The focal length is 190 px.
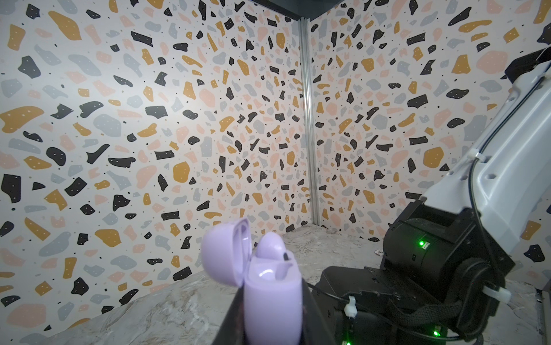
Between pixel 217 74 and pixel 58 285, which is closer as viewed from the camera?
pixel 58 285

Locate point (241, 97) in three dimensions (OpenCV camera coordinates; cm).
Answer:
(-11.9, -30.6, 75.5)

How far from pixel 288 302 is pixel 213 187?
68.9 centimetres

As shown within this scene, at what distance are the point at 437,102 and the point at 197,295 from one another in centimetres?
92.6

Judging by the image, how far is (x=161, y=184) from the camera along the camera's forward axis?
60.9 centimetres

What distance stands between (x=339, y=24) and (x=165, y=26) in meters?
0.677

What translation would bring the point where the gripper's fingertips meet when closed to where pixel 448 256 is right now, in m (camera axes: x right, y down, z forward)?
(0.150, 0.008, 0.068)

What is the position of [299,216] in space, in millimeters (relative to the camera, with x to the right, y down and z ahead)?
(142, 166, 989)

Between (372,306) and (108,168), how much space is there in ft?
2.152

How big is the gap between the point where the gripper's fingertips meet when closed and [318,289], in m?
0.125

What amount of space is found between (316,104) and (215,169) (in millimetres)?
581

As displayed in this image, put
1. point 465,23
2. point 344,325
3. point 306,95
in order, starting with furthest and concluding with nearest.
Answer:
point 306,95 > point 465,23 > point 344,325

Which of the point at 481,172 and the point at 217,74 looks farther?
the point at 217,74

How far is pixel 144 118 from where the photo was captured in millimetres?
567

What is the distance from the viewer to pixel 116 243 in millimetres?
548

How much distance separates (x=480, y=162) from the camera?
186mm

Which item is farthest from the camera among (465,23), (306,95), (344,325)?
(306,95)

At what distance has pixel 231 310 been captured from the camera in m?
0.073

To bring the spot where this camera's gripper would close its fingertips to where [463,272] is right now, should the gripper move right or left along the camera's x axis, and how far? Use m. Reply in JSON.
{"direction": "right", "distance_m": 0.157}

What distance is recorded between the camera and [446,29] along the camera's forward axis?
590mm

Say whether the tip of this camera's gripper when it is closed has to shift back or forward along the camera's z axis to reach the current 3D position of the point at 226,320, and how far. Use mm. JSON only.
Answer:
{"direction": "back", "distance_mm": 26}

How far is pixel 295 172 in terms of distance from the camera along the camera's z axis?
0.961 metres

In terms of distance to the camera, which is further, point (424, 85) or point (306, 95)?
point (306, 95)

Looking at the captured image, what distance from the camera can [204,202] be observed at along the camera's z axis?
27.43 inches

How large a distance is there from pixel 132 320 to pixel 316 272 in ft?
1.653

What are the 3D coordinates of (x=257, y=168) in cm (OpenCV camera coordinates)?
(-6.0, -5.4, 82.3)

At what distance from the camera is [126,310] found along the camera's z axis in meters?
0.520
